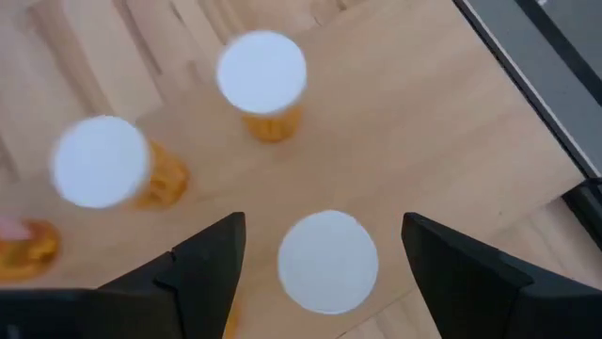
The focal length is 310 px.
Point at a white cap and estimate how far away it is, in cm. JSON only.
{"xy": [326, 253], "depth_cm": 14.0}
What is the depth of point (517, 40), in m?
0.259
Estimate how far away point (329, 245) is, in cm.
14.1
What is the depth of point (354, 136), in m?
0.219
